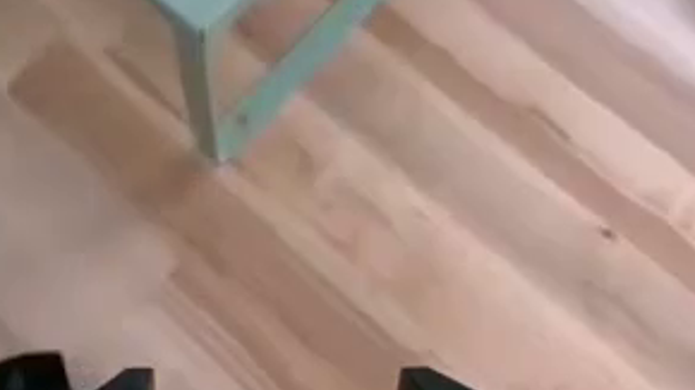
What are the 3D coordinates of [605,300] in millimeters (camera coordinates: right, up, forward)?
(111, -47, 364)

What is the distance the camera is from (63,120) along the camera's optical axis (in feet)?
1.158

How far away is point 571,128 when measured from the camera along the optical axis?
1.257 feet

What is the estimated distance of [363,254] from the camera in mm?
355

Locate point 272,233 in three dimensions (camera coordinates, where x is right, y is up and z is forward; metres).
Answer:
(-0.035, -0.017, 0.353)

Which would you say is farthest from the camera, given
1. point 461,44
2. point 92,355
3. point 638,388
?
point 461,44

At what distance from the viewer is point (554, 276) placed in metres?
0.364

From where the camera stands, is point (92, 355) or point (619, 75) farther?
point (619, 75)

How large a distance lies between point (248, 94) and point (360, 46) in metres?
0.058

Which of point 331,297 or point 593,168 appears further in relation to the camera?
point 593,168

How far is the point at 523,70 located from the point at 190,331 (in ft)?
0.643

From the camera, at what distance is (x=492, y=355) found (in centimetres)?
35.2

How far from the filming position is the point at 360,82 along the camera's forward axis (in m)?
0.377

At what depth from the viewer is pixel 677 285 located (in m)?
0.369

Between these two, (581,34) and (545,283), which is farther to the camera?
(581,34)

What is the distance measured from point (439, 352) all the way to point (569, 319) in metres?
0.059

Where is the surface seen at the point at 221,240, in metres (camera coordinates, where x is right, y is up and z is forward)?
(-0.057, -0.021, 0.349)

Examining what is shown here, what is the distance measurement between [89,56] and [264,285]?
138 mm

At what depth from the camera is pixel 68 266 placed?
336mm

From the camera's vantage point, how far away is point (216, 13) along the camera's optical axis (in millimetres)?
229

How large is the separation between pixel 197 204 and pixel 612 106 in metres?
0.196

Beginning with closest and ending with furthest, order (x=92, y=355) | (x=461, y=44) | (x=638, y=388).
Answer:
1. (x=92, y=355)
2. (x=638, y=388)
3. (x=461, y=44)

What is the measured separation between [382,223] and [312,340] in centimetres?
6.2
